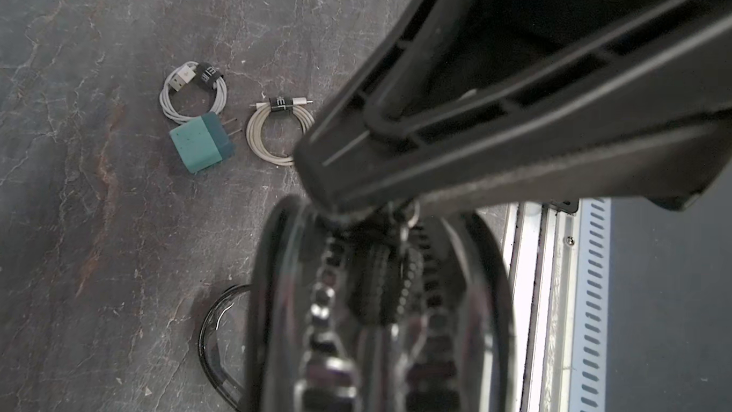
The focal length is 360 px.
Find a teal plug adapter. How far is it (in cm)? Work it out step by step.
Position in the image: (202, 142)
Endpoints: (179, 153), (239, 124)
Span in pixels = √((239 − 179)² + (153 − 124)²) = 67 px
Real span ≈ 6.8 cm
Distance = focal length × real span ÷ span in pixels = 360 × 6.8 ÷ 67 = 36.5 cm
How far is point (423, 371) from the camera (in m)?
0.063
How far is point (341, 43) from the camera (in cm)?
45.0
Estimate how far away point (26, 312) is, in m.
0.294
